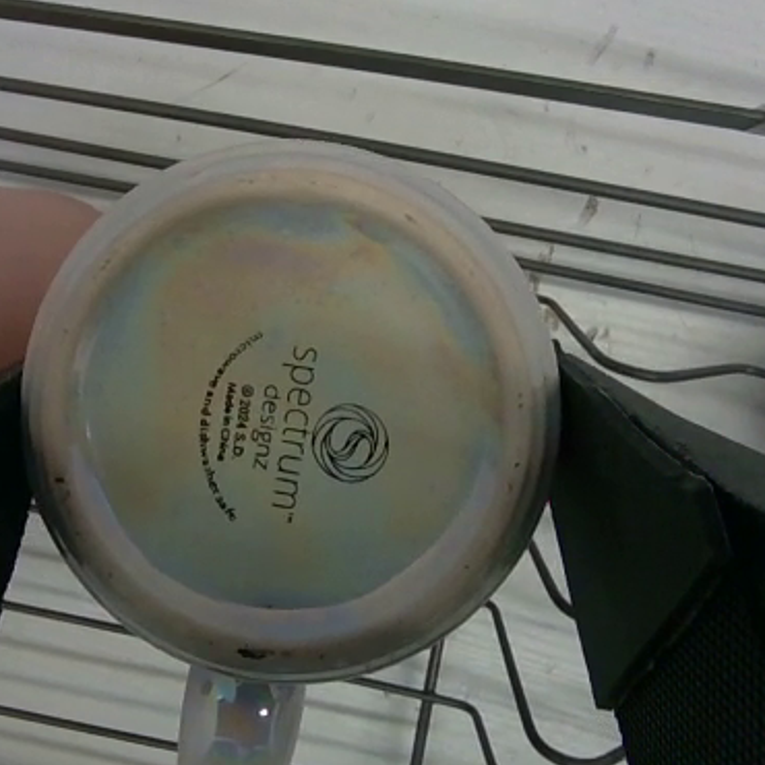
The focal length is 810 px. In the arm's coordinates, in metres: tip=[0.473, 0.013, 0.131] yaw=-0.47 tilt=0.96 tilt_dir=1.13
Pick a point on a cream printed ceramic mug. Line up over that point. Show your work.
Cream printed ceramic mug: at (290, 389)
Going straight down, the gripper lands at: (293, 416)
Gap right in the image ≈ 0.001 m
Gap up in the image ≈ 0.005 m
Image right, in the arm's axes = (cos(yaw), sin(yaw)) = (cos(-0.47), sin(-0.47)) = (0.892, -0.453)
Image up, in the arm's axes = (-sin(yaw), cos(yaw)) = (0.453, 0.892)
Move = gap right · image right + gap up · image up = 0.001 · (0.892, -0.453) + 0.005 · (0.453, 0.892) = (0.003, 0.004) m
Goal = tip + move = (0.473, 0.013) + (0.003, 0.004) = (0.476, 0.017) m
Distance to move = √(0.003² + 0.004²) = 0.005 m
Lined up before the move (within 0.02 m)? 0.005 < 0.02, so yes
